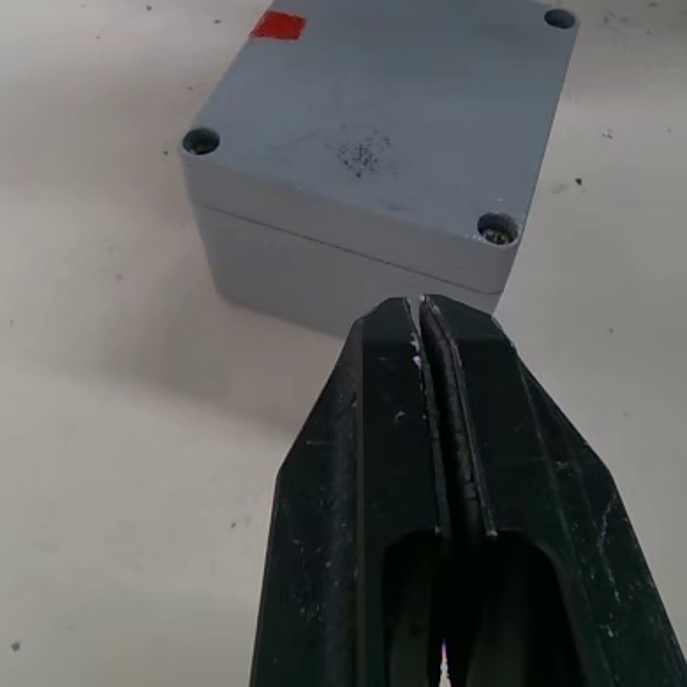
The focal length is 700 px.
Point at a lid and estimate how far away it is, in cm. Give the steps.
Pixel: (383, 113)
Opposite edges: (235, 61), (541, 157)
Apparent size = √((541 − 235)² + (157 − 61)²) = 321 px
Real size ≈ 6.9 cm
Depth = focal length × real size ÷ apparent size = 700 × 6.9 ÷ 321 = 15.0 cm
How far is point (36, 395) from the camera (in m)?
0.17
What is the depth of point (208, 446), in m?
0.16
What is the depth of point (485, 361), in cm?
7.3
